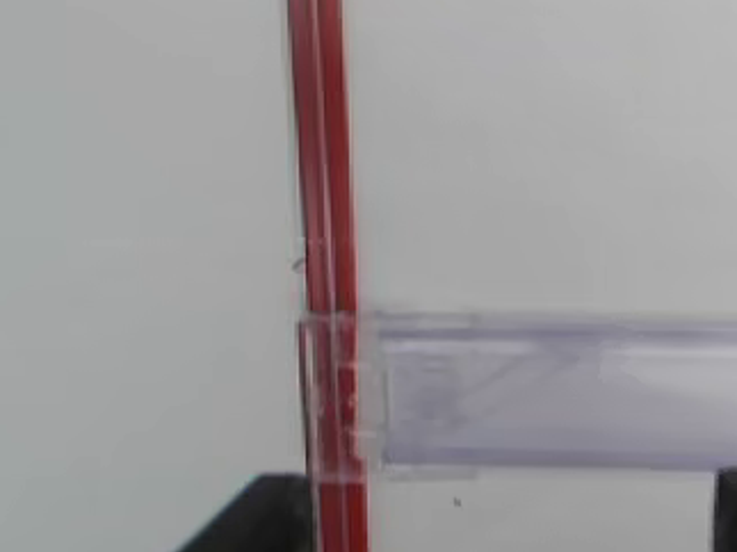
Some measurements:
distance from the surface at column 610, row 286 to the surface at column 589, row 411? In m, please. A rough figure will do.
0.03m.

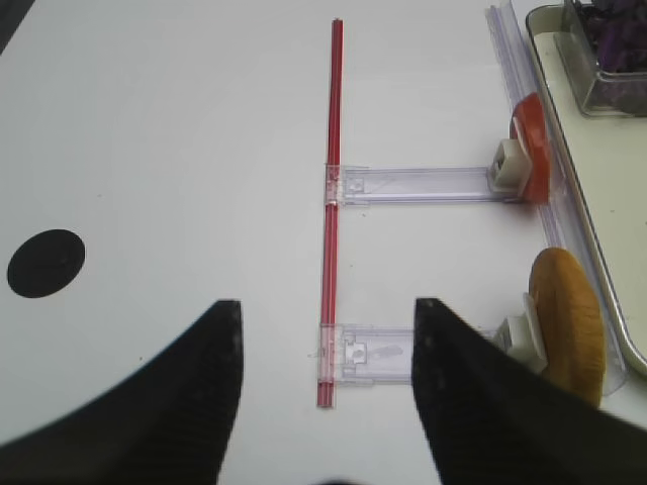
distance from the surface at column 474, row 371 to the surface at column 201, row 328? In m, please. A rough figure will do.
0.05m.

